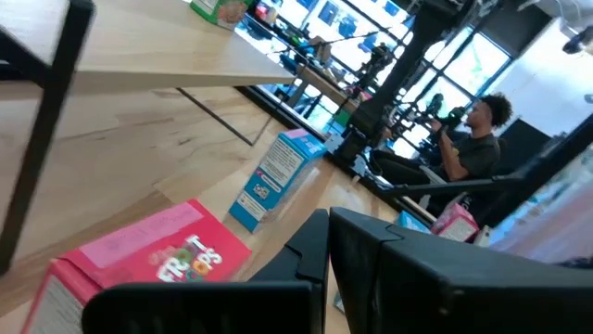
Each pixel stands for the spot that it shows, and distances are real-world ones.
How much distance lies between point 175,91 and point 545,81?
4.256m

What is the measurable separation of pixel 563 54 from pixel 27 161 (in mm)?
4611

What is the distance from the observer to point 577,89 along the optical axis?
10.812 ft

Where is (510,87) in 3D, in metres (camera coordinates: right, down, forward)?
(2.508, -0.978, 3.529)

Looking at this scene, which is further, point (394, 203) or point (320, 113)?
point (320, 113)

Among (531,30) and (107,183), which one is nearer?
(107,183)

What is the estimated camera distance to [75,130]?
326mm

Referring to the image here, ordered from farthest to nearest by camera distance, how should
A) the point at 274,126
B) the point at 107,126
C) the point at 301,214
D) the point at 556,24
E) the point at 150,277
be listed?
the point at 556,24 → the point at 274,126 → the point at 301,214 → the point at 107,126 → the point at 150,277

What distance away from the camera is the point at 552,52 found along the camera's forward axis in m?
3.348

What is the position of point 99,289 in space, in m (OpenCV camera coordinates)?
(-0.067, 0.040, 0.100)

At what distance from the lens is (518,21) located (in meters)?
3.422

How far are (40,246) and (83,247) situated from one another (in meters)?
0.160

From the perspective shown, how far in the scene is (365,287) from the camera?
0.061 metres

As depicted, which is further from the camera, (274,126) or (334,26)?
(334,26)

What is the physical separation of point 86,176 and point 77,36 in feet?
0.675

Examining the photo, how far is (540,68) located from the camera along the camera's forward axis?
3403 millimetres

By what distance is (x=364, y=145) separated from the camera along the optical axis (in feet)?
2.460

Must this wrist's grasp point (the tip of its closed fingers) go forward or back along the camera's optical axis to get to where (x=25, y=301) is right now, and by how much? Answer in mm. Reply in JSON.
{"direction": "forward", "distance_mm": 76}

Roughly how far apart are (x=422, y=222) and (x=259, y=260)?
0.568m

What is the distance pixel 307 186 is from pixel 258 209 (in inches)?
8.68

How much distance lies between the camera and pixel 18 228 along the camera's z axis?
0.167m

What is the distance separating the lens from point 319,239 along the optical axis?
75 millimetres

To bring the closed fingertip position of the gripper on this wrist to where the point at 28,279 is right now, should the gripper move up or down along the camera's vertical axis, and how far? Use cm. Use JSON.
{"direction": "down", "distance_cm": 5.3}

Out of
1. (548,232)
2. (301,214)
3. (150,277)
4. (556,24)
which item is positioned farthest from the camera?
(556,24)

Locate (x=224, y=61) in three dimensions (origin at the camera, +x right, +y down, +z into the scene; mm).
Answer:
(-77, -111, 307)

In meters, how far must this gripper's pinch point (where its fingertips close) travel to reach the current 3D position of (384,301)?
0.059

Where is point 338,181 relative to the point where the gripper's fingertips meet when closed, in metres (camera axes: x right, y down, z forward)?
(0.079, 0.007, 0.569)
